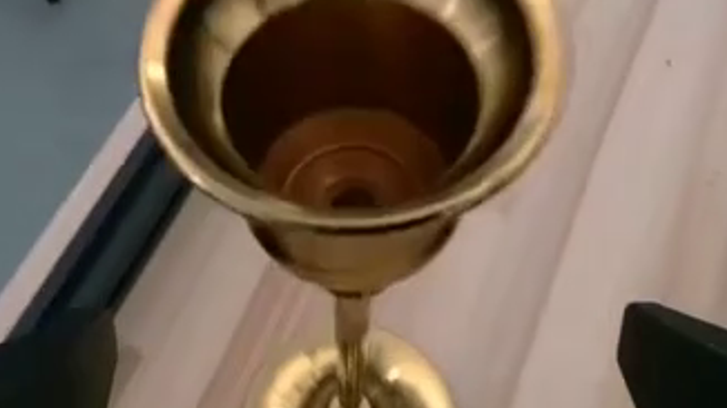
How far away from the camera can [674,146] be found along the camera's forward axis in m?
0.279

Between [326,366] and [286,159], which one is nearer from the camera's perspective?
[286,159]

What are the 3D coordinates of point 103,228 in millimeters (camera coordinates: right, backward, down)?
(-88, -239, 8)

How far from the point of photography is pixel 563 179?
0.891 feet

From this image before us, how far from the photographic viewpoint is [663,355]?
0.321 feet

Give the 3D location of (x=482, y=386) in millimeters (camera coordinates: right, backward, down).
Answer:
(38, -237, 59)

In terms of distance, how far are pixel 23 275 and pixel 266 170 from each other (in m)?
0.194

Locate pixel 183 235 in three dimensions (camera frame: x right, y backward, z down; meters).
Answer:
(-0.065, -0.257, 0.011)

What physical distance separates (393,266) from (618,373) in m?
0.193

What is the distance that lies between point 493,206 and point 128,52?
1.235m

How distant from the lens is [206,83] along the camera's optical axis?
0.062 meters

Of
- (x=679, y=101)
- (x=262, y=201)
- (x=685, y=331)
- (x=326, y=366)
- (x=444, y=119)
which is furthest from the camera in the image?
(x=679, y=101)

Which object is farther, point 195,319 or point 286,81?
point 195,319

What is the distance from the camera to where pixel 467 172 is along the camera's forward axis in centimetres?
6.3

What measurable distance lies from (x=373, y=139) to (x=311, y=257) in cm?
2.3

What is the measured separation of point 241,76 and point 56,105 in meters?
1.365

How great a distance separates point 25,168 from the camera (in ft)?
4.069

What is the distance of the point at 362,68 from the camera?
76 mm

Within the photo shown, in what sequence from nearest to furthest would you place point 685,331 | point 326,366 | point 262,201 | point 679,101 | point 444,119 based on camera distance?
point 262,201 < point 444,119 < point 685,331 < point 326,366 < point 679,101

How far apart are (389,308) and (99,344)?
0.156 meters

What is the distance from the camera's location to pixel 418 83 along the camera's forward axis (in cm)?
7.4

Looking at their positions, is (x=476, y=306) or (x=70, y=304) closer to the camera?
(x=70, y=304)

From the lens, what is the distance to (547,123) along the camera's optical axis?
0.055 m
